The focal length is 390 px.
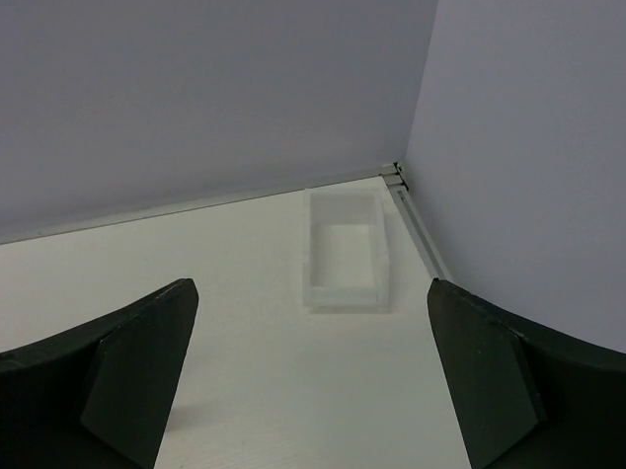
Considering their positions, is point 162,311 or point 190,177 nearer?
point 162,311

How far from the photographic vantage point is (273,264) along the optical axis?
24.70 inches

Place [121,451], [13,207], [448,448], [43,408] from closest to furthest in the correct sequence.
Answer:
[43,408] < [121,451] < [448,448] < [13,207]

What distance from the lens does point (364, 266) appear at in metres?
0.620

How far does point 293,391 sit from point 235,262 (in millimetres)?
227

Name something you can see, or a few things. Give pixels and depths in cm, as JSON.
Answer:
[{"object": "white rectangular tray", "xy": [345, 297], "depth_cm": 55.1}]

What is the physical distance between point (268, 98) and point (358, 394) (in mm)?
448

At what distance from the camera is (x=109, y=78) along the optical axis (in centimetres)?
51.9

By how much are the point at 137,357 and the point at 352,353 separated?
18.23 inches

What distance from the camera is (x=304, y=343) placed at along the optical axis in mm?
545

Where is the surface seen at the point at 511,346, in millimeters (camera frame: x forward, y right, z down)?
(85, 44, 24)

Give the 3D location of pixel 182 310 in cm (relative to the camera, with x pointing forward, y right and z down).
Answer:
(13.6, -4.6, 2.7)

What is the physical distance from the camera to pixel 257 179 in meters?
0.734

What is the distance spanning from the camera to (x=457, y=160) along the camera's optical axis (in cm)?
57.4

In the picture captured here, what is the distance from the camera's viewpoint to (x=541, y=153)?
16.02 inches

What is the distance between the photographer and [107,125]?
1.880 ft

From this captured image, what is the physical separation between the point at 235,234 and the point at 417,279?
309 mm

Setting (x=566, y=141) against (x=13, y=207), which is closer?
(x=566, y=141)
